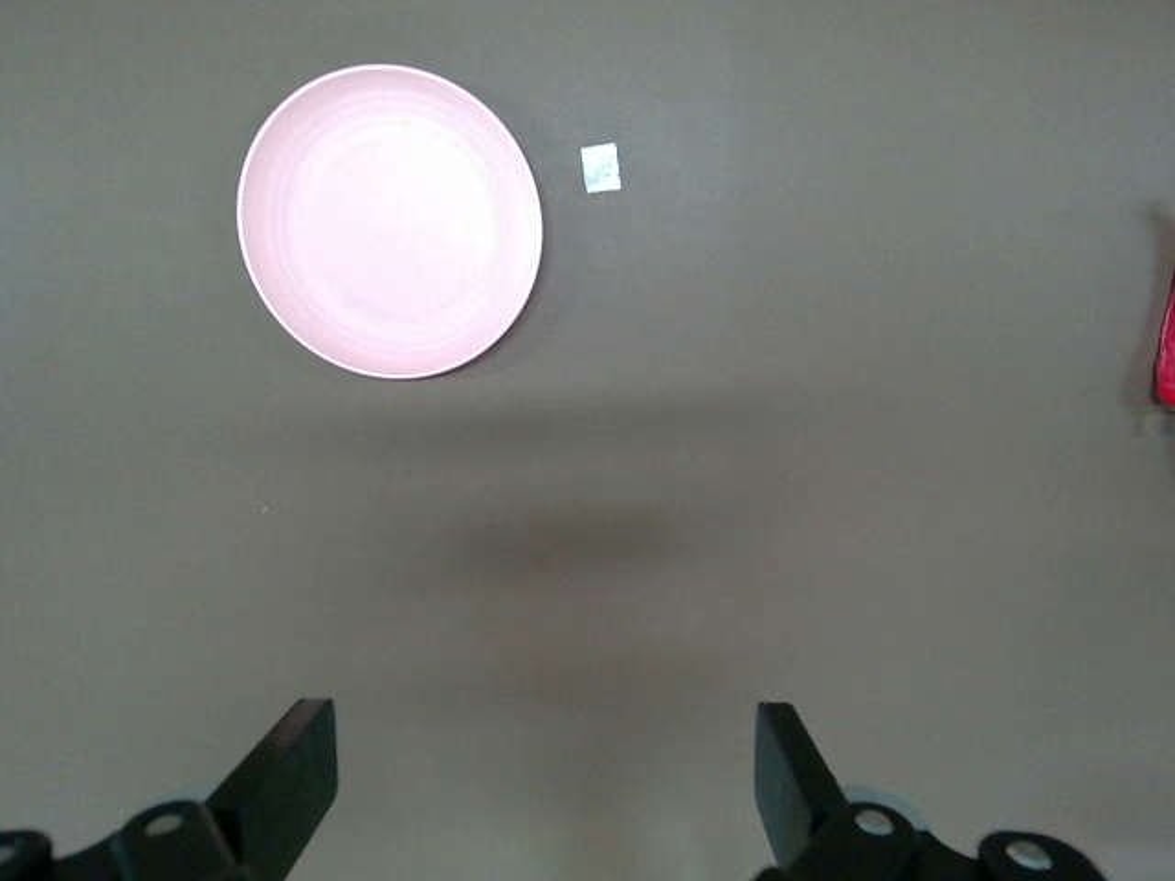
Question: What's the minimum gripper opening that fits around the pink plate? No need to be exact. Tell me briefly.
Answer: The pink plate: about 20 cm.

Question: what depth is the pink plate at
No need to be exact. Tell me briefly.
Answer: Roughly 48 cm from the viewpoint.

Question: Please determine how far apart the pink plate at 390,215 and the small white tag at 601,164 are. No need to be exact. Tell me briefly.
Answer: My estimate is 15 cm.

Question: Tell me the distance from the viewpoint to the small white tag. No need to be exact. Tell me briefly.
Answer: About 48 cm from the camera.

